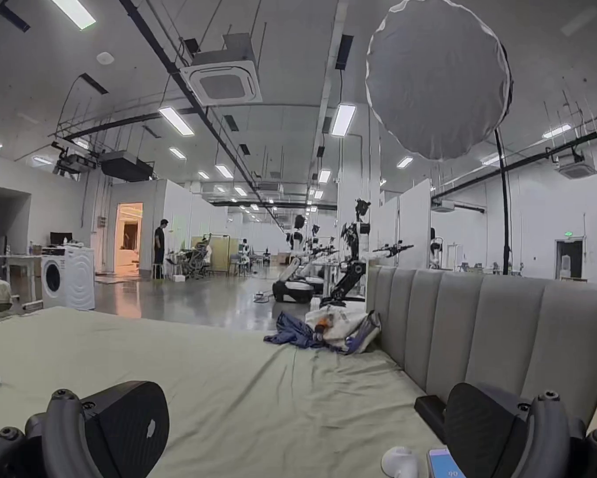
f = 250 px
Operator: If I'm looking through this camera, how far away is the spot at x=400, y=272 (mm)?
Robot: 850 millimeters.
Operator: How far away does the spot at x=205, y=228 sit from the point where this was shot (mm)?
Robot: 7558 millimeters.
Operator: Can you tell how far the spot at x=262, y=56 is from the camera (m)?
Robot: 4.512 meters.
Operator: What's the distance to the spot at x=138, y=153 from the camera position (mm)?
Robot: 6364 millimeters.
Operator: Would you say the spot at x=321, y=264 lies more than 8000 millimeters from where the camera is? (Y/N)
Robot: N.
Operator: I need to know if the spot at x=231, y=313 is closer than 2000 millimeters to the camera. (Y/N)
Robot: N.
